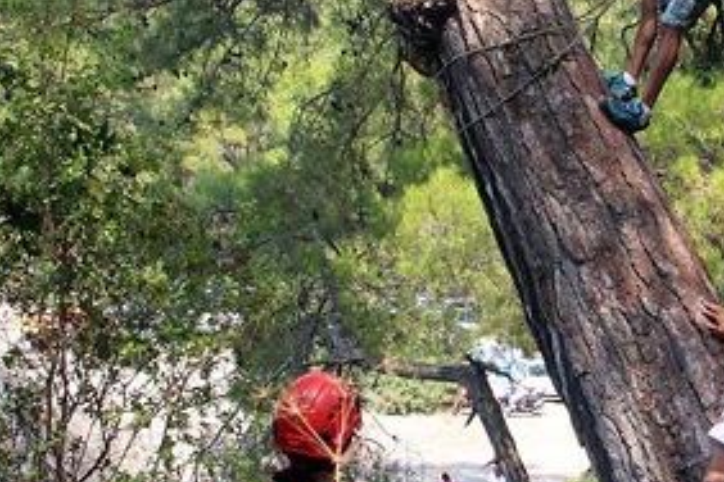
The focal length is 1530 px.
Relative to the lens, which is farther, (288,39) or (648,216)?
(288,39)

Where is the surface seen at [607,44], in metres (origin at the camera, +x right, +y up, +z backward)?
(2.02, 1.63, -12.53)

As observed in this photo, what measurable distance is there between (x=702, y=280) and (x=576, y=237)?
34 cm

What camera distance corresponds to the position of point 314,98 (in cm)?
781

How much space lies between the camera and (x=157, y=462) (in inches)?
117

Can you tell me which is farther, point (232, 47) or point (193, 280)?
point (232, 47)

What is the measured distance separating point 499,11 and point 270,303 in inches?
42.4

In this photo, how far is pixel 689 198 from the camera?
712cm

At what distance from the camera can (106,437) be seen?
301 cm

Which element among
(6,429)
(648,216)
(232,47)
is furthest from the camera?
(232,47)

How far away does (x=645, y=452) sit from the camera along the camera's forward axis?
359cm

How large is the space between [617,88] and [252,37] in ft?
12.8

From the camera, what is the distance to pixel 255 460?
482cm

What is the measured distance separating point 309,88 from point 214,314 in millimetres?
6309

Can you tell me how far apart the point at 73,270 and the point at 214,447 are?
70 cm

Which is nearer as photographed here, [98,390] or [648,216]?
[98,390]

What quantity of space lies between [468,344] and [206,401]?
18.5 feet

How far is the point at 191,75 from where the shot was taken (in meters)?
7.44

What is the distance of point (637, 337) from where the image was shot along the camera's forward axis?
3657 mm

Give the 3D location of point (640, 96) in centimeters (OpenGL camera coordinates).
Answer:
(82, 43, -445)

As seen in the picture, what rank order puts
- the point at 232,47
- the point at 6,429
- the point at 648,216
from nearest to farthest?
the point at 6,429 → the point at 648,216 → the point at 232,47

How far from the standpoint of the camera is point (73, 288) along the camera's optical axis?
9.82 ft

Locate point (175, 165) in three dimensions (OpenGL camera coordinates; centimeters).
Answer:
(-45, 19, -384)
